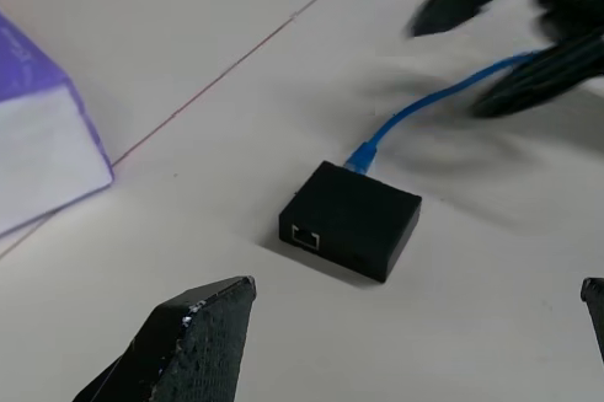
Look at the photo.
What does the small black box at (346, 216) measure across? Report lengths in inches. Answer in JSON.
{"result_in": 2.1}
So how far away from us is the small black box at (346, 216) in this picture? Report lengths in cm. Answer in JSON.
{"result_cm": 21.6}
